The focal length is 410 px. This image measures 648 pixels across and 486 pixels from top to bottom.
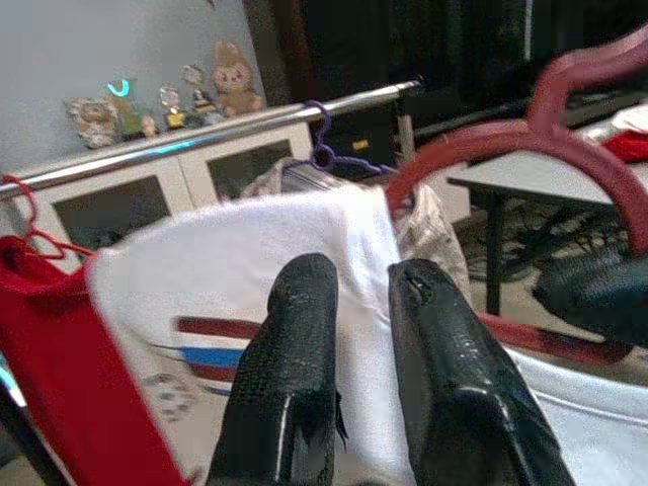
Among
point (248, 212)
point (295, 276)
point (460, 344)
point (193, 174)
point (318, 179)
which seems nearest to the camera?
point (460, 344)

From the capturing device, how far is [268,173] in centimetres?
67.2

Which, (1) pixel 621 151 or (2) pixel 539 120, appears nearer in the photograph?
(2) pixel 539 120

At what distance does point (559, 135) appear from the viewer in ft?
0.358

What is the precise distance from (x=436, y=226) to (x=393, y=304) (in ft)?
1.832

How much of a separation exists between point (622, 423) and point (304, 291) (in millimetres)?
94

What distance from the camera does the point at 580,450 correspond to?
4.25 inches

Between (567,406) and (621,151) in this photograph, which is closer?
(567,406)

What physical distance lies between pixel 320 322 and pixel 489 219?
85.1cm

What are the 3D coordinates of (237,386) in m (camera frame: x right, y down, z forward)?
(-0.014, 0.022, 0.063)

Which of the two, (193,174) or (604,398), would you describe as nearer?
(604,398)

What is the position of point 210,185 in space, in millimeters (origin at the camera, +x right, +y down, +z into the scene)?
(-299, -145, 1034)

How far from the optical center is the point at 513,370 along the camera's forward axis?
0.064 metres

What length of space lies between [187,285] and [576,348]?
0.138 metres

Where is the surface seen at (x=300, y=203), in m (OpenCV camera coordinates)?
(-0.009, -0.013, 0.131)

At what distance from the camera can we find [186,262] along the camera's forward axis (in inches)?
6.45

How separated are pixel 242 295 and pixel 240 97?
1262 millimetres

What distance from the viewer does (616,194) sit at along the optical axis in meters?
0.112

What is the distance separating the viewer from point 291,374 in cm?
6.2

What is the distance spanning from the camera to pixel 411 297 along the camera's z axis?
0.079m

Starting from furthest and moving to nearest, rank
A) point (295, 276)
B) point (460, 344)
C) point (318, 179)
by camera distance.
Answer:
point (318, 179)
point (295, 276)
point (460, 344)

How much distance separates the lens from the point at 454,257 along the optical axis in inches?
26.29
